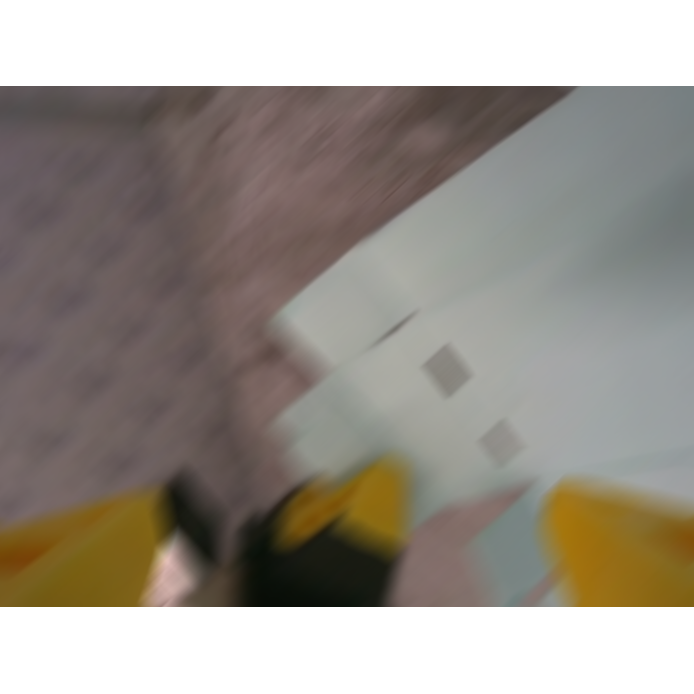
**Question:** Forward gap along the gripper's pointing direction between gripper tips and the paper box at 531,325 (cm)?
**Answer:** 7 centimeters

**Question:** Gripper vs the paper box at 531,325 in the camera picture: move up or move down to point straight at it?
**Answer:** Up

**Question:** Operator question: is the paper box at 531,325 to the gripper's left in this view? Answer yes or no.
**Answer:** No

